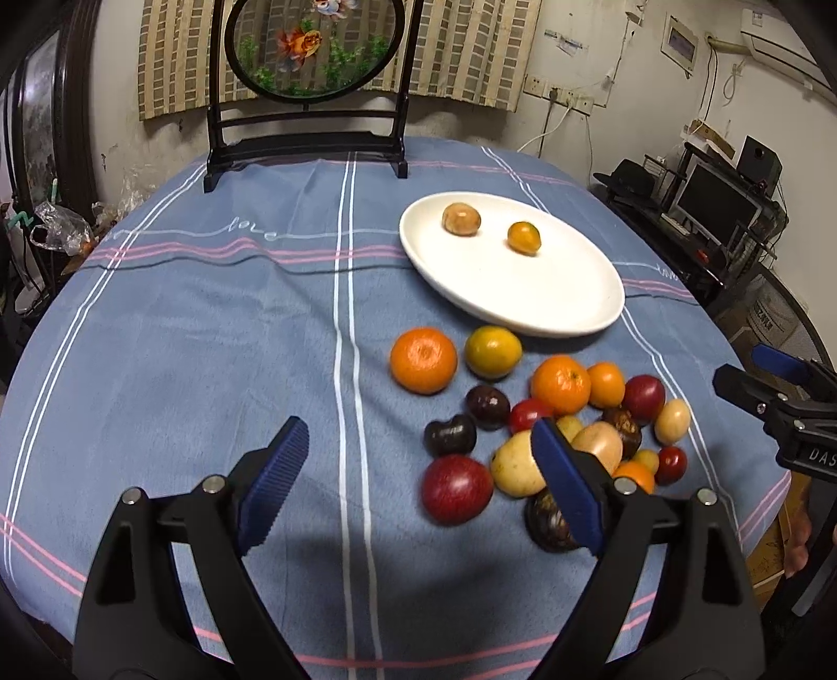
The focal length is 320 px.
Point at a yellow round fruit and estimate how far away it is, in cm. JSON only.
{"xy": [492, 348], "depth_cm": 21.9}
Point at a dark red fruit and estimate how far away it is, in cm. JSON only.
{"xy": [457, 487], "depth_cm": 14.5}
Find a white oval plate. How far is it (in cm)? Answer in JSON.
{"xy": [568, 291], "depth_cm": 32.8}
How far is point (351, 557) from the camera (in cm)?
13.6
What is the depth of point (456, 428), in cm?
18.1
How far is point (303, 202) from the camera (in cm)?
38.4
